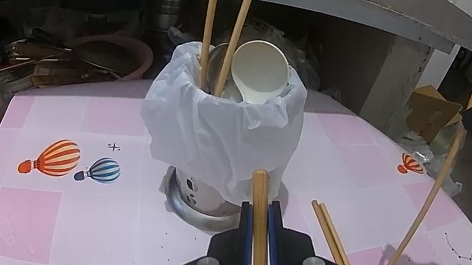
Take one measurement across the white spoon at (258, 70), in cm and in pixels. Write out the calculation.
Real span ≈ 5.5 cm
Endpoints: (234, 82), (286, 58)
Span in pixels = √((286 - 234)² + (82 - 58)²) = 57 px
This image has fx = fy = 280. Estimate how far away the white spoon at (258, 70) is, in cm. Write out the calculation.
Depth = focal length · real span / span in pixels = 280 · 5.5 / 57 = 27.0 cm
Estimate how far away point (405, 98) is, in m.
0.615
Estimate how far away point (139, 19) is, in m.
0.724
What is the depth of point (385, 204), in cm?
39.7
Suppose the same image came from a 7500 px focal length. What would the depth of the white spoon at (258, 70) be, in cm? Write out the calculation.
Depth = focal length · real span / span in pixels = 7500 · 5.5 / 57 = 723.7 cm
